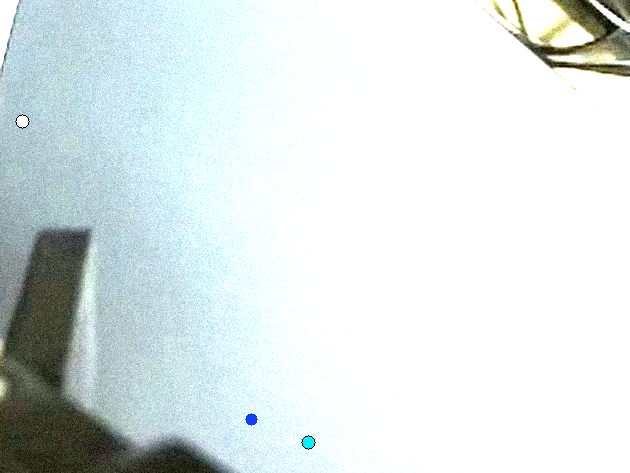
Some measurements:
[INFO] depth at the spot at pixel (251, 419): 46 cm
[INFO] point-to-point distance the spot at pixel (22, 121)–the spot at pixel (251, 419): 14 cm
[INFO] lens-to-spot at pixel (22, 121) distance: 42 cm
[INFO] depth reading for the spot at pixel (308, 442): 46 cm
